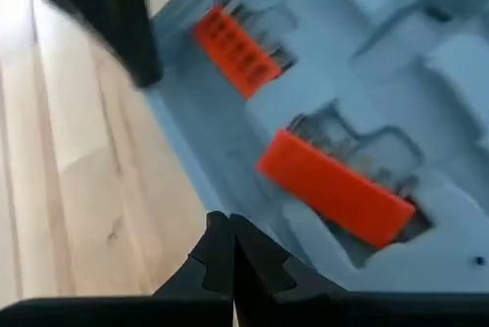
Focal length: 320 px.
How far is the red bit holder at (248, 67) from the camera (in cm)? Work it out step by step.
True size ≈ 1.8 cm
Edges: (219, 68), (251, 37)
Apparent size = √((251 - 219)² + (68 - 37)²) = 45 px
Depth = focal length · true size / apparent size = 320 · 1.8 / 45 = 12.8 cm
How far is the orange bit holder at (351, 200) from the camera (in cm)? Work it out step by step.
True size ≈ 4.9 cm
Edges: (267, 150), (401, 230)
Apparent size = √((401 - 267)² + (230 - 150)²) = 156 px
Depth = focal length · true size / apparent size = 320 · 4.9 / 156 = 10.1 cm
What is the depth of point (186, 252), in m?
0.150
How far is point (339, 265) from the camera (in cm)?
10.5
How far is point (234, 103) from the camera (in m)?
0.137
